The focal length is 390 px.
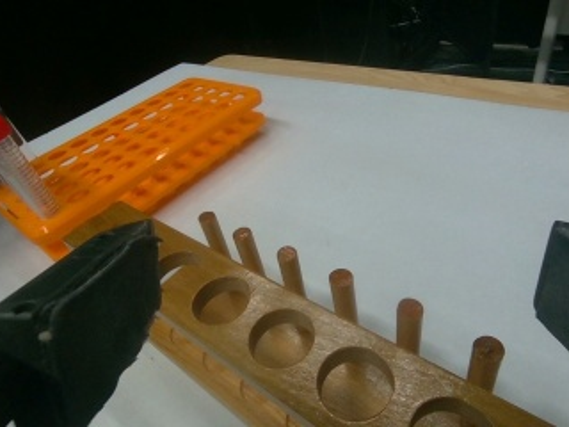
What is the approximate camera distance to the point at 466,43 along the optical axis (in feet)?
5.505

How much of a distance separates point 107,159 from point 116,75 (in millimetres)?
989

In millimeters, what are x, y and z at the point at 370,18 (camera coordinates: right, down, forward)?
(333, -749, 1462)

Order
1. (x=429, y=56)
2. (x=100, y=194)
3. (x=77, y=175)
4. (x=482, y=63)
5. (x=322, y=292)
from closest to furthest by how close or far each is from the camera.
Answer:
(x=322, y=292), (x=100, y=194), (x=77, y=175), (x=482, y=63), (x=429, y=56)

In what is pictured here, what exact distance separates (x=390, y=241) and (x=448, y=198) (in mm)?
63

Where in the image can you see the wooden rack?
(304, 347)

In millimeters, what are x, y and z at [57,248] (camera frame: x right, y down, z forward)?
(-168, 26, 295)

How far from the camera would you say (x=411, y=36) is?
5.797ft

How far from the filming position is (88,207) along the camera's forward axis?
298 mm

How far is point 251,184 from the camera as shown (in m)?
0.356

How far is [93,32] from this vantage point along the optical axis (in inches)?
43.60

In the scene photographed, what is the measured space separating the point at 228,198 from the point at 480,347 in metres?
0.256

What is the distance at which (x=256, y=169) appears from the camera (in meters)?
0.372

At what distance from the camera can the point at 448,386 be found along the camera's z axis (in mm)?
107

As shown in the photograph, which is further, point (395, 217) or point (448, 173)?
point (448, 173)

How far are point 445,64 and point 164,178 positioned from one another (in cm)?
191.1

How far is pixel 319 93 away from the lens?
476 mm

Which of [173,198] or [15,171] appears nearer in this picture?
[15,171]
